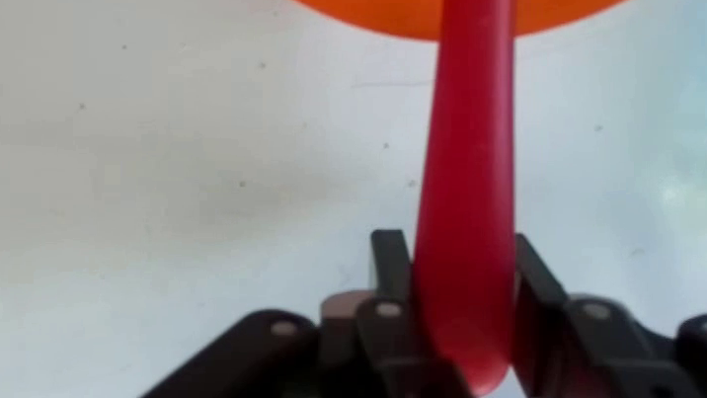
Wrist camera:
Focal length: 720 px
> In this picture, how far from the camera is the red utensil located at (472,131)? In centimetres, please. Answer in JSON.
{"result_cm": 14.0}
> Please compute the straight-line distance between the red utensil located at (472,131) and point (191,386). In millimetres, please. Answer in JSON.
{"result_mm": 71}
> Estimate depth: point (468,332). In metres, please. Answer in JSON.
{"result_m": 0.141}
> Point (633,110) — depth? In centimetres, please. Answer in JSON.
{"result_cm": 19.9}
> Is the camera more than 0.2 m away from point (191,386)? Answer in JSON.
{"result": false}
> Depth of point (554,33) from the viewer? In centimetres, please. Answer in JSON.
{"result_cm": 18.9}
